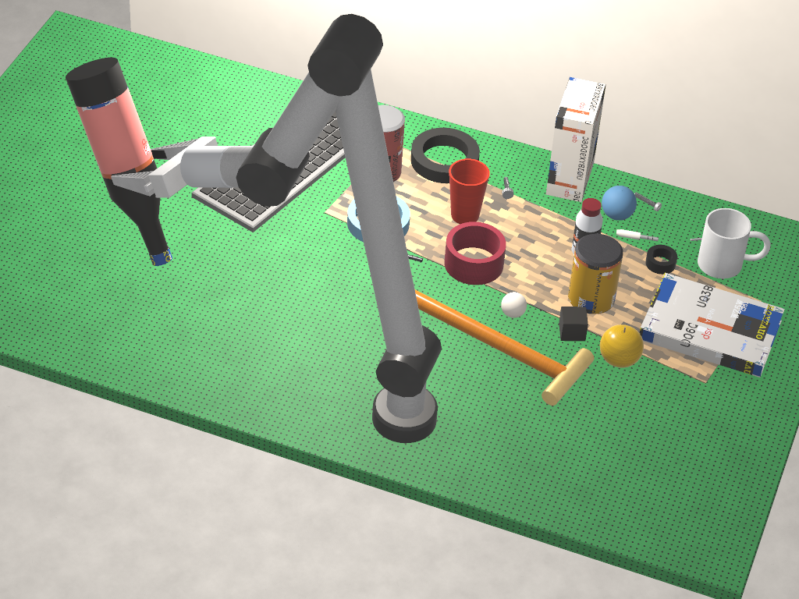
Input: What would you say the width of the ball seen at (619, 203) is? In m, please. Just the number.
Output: 0.06
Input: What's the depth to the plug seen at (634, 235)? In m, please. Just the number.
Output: 3.42
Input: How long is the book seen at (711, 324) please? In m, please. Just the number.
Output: 0.19
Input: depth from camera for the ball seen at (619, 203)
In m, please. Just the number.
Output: 3.42
